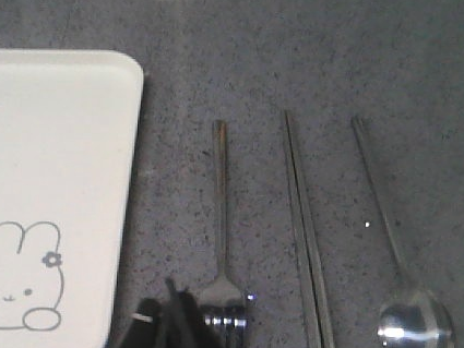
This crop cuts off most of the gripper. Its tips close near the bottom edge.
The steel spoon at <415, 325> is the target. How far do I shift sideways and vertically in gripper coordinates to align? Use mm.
128mm to the right and 92mm down

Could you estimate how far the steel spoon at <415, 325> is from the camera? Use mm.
279mm

